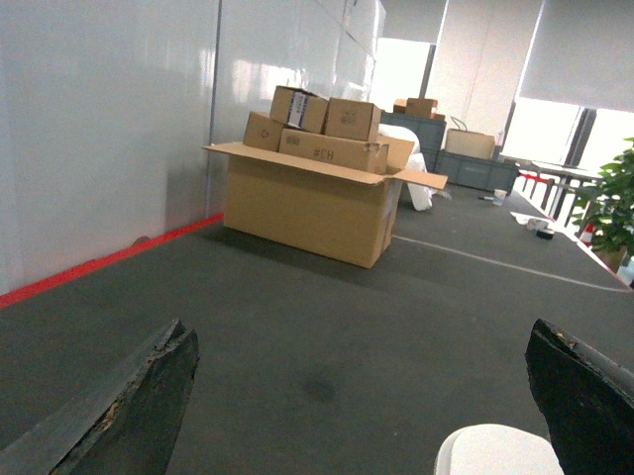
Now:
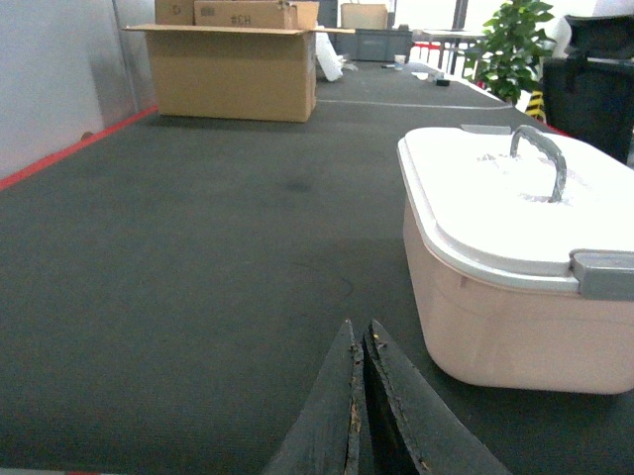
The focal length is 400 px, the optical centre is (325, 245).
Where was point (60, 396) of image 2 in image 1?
out of view
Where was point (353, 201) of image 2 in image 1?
[379, 438]
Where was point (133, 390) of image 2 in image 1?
out of view
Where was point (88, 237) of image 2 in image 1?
[28, 420]
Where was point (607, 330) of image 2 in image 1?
out of view
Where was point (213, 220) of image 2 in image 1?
[186, 429]
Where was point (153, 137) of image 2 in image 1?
[200, 256]
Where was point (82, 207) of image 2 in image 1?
[62, 357]
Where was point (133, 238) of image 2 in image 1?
hidden
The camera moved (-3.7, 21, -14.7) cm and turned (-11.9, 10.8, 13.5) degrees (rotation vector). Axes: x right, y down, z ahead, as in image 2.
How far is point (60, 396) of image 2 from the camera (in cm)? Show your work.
Match in image 1: out of view, so can't triangulate
Depth by eye ~ 35.1 cm
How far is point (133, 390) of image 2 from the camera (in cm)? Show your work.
Match in image 1: out of view, so can't triangulate
Depth by eye ~ 35.7 cm
